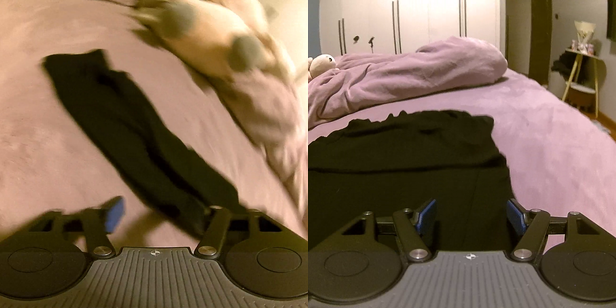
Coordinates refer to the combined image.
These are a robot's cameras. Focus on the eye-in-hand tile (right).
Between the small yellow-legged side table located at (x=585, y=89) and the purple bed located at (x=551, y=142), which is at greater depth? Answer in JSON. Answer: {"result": "small yellow-legged side table"}
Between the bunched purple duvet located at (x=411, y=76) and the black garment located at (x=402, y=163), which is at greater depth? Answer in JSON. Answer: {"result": "bunched purple duvet"}
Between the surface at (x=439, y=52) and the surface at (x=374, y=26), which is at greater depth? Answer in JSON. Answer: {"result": "surface at (x=374, y=26)"}
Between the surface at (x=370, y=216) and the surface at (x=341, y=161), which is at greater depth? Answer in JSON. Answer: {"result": "surface at (x=341, y=161)"}
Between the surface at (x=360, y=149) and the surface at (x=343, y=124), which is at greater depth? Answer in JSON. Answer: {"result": "surface at (x=343, y=124)"}
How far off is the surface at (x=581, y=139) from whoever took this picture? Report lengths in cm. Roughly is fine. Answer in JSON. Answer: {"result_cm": 29}
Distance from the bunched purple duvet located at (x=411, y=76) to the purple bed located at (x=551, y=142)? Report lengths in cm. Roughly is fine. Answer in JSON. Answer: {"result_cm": 50}
